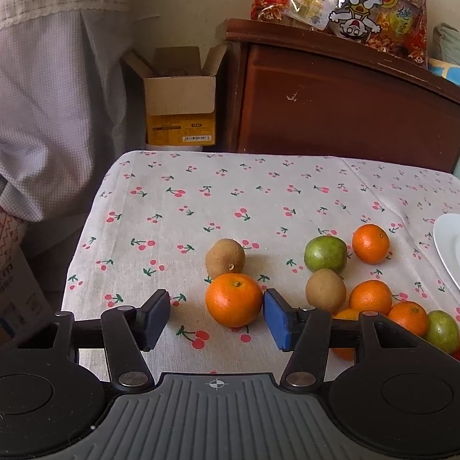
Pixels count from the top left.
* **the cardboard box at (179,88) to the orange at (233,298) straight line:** 41.4 cm
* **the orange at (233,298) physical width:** 3.1 cm
